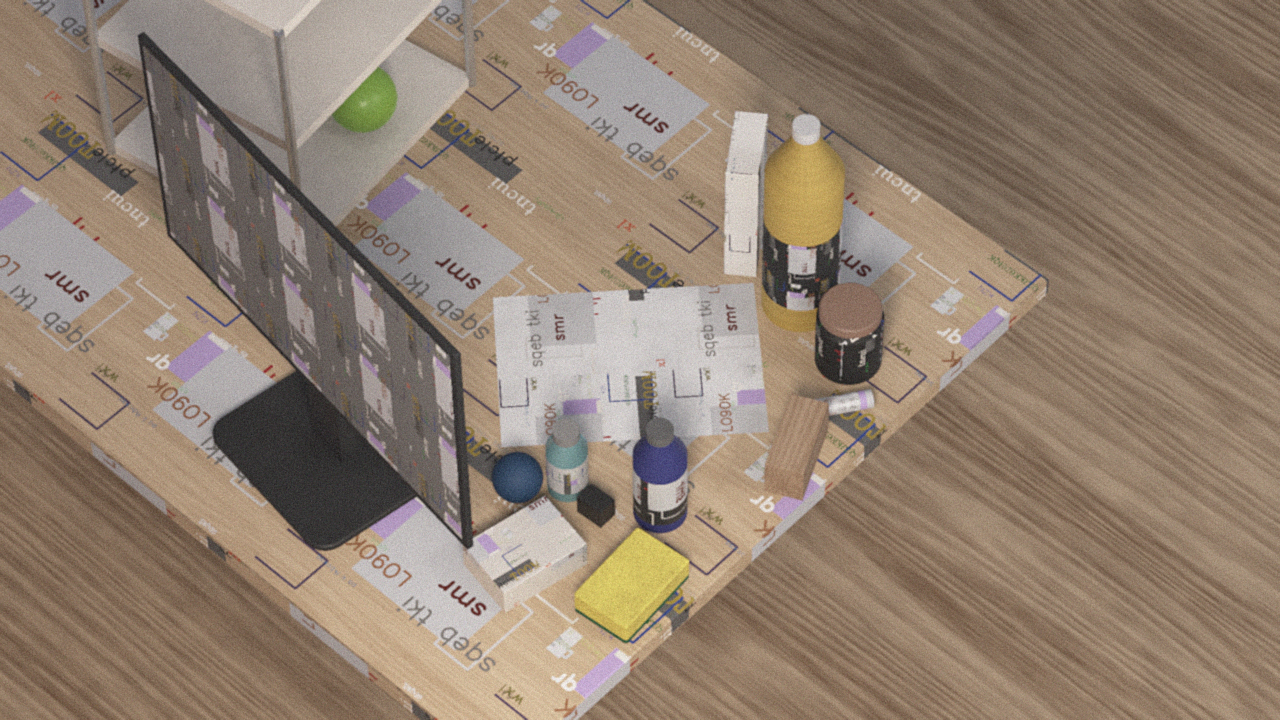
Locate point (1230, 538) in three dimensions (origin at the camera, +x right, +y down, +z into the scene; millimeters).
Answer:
(789, 239, 5839)

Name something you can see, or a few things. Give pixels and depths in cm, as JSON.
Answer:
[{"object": "box", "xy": [745, 193], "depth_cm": 486.2}]

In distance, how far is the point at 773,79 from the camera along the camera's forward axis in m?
6.331

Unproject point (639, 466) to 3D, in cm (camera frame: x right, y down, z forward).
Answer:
(-0.1, 11.4, 468.8)

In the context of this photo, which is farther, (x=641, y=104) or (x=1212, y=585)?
(x=1212, y=585)

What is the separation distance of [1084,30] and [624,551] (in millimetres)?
1925

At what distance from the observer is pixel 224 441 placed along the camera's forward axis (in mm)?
4834

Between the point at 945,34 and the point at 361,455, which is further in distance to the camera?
the point at 945,34

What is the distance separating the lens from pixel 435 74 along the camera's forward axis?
5146mm

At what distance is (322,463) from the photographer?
15.797 feet

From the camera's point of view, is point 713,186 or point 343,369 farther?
point 713,186

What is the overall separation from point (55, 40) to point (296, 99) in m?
0.461

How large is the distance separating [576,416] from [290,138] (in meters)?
0.442

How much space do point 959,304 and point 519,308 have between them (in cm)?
49.9

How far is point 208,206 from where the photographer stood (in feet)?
15.391

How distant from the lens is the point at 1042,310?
607.3cm

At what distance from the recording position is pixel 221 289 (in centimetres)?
480.4

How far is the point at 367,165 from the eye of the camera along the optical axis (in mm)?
5063
